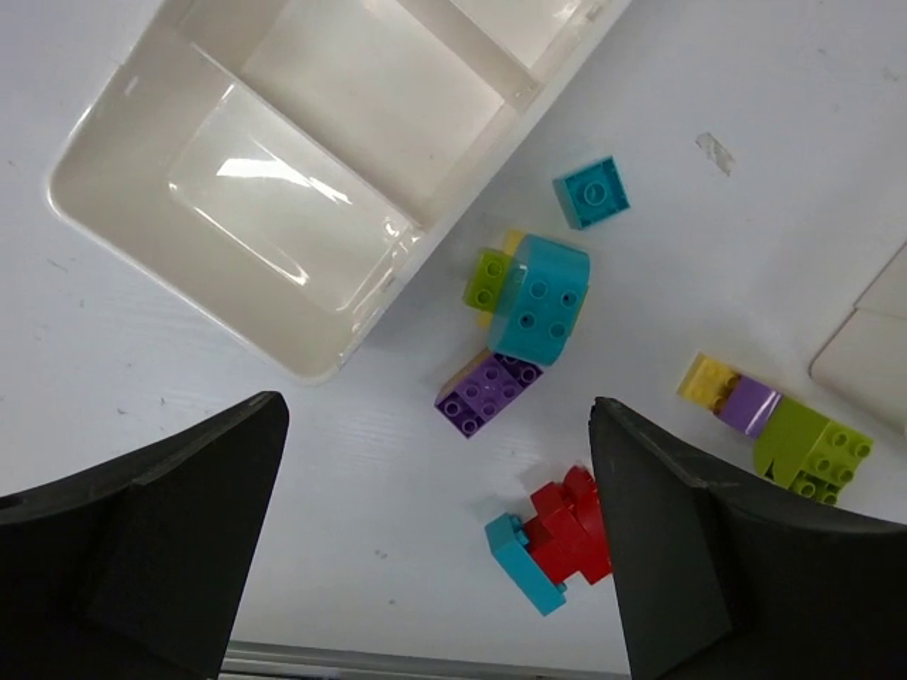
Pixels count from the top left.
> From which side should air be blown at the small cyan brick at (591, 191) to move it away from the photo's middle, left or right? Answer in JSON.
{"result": "left"}
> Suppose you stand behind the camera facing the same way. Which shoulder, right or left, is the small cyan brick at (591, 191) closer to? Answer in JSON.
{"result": "right"}
